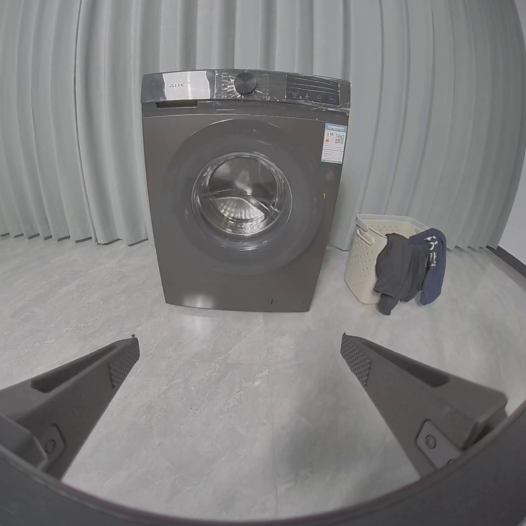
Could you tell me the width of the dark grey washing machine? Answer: About 583mm
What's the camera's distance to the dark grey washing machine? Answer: About 578mm
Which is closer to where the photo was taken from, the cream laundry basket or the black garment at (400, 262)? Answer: The black garment
